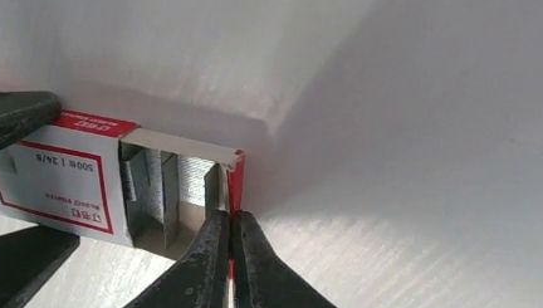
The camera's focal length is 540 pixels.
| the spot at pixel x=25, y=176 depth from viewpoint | 0.16 m |
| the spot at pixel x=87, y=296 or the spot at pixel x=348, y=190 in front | the spot at pixel x=348, y=190 |
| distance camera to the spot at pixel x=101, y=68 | 0.15 m |
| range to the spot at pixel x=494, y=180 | 0.13 m |
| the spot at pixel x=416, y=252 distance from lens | 0.14 m |
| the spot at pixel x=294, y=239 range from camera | 0.15 m |
